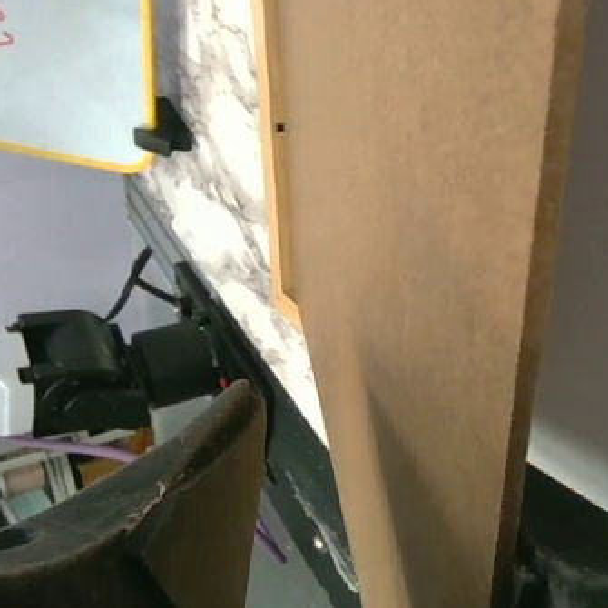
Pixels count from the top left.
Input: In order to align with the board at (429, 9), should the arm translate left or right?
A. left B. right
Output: B
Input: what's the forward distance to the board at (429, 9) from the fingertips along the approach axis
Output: 6 mm
